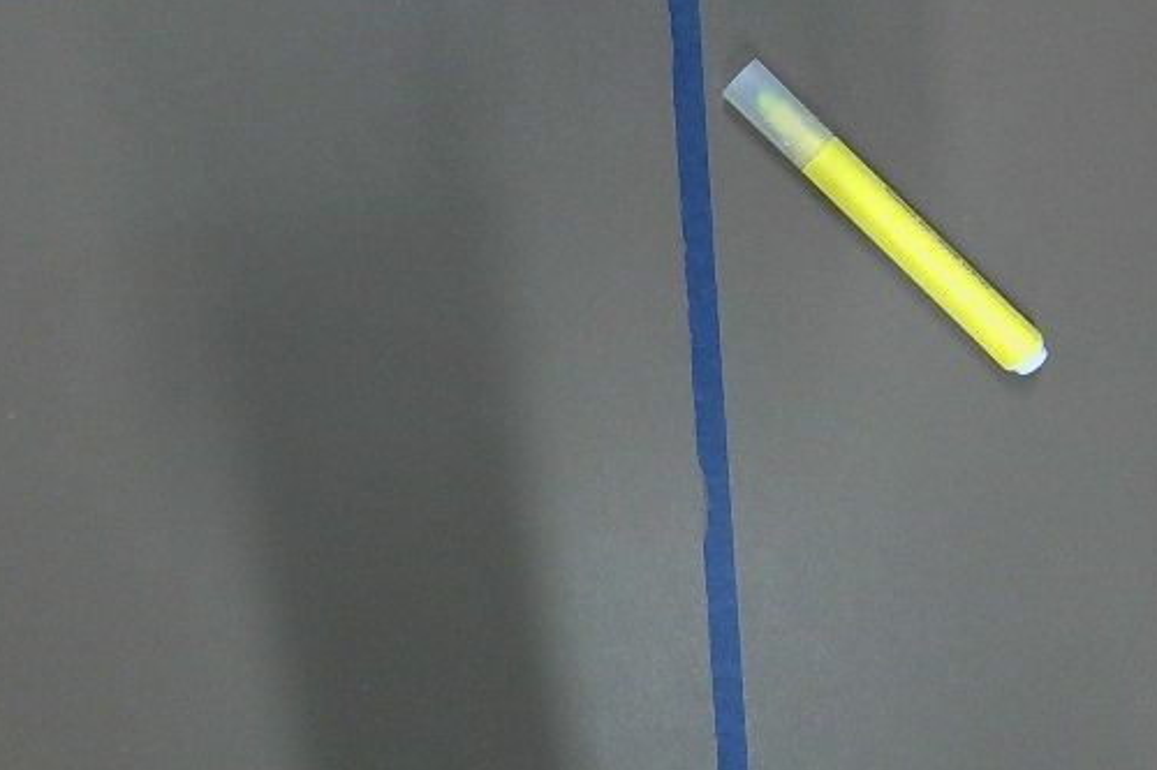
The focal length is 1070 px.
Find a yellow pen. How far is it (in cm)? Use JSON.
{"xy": [885, 216], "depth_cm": 33.8}
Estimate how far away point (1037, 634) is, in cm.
35.8
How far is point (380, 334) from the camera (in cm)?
35.3
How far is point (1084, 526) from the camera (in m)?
0.355
